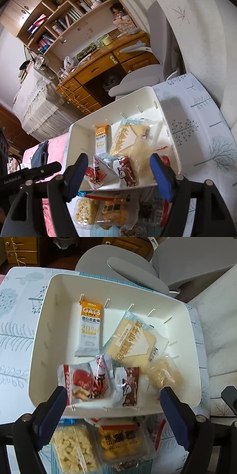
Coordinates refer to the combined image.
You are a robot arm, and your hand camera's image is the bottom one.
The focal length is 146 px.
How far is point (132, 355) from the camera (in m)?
0.30
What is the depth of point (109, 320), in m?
0.34
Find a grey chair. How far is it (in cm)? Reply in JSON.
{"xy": [183, 257], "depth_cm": 49.6}
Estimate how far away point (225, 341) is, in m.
0.38
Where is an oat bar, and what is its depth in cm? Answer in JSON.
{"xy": [90, 330], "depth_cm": 29.5}
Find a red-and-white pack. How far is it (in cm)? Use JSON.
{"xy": [86, 381], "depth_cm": 22.3}
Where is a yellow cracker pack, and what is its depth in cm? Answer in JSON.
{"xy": [132, 342], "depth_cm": 30.7}
